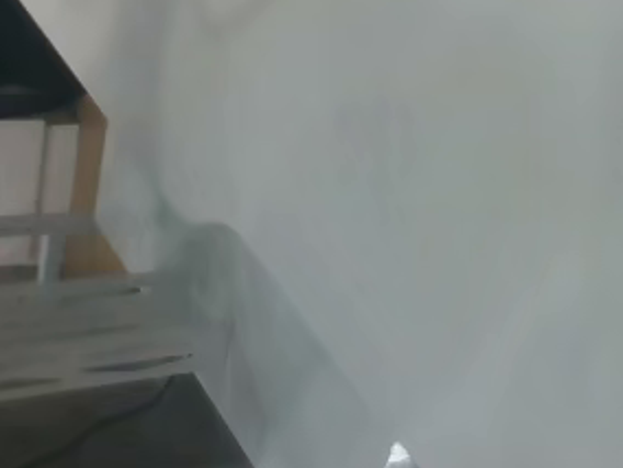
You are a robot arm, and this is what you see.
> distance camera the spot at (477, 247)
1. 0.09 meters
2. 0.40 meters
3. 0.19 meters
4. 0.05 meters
2.
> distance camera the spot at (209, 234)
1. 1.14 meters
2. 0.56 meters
2.
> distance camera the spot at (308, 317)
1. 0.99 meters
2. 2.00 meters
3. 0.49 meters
3.
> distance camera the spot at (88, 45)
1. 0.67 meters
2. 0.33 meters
1.
